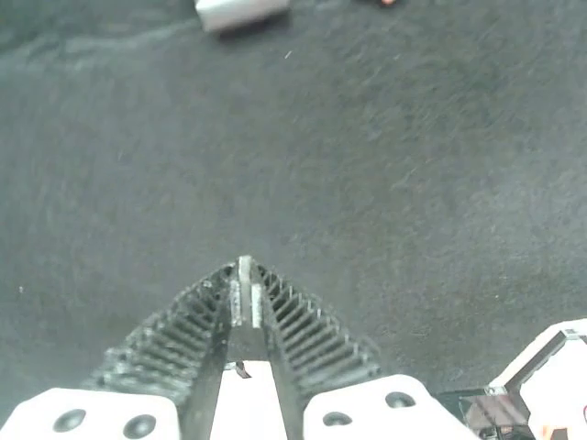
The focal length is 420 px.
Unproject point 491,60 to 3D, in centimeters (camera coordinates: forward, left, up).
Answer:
(17.5, -8.6, 6.3)

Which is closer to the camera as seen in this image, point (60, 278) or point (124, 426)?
point (124, 426)

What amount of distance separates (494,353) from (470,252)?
8.1cm

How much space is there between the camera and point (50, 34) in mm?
174

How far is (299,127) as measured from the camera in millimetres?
190

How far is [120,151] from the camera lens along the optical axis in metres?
0.197

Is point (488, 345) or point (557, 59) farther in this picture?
point (488, 345)

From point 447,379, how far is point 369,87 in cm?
19.5

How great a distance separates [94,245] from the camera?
0.222 metres

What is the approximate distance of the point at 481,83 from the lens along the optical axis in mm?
180

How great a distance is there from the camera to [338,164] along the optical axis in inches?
7.77

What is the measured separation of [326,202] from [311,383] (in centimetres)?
12.7

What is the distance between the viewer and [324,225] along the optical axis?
213mm

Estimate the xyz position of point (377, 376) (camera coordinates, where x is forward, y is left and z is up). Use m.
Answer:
(0.087, -0.019, -0.034)

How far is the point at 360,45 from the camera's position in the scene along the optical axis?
6.83 inches

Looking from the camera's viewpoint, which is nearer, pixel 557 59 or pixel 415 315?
pixel 557 59

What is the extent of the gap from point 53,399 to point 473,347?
0.245m

